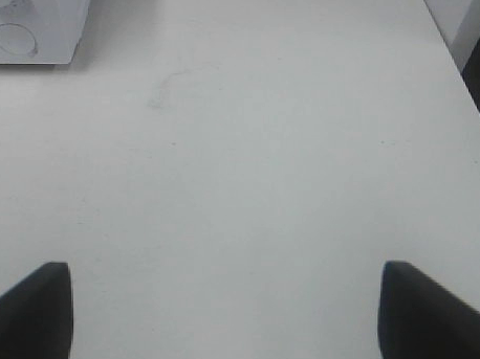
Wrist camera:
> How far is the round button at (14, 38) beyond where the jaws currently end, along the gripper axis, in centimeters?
39.9 centimeters
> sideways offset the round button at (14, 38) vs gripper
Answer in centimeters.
19.0 centimeters to the left
